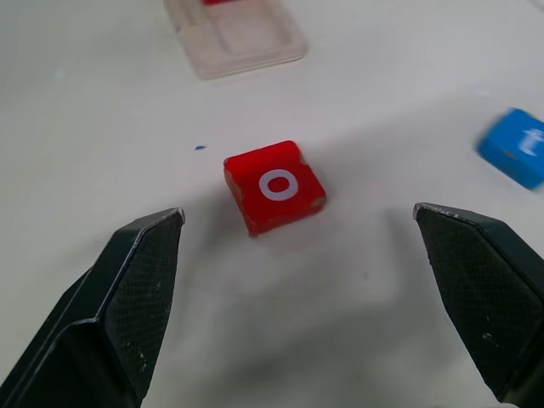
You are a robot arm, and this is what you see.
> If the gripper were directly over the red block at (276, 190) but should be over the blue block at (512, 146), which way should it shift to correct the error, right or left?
right
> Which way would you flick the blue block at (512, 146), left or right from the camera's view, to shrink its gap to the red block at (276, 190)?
left
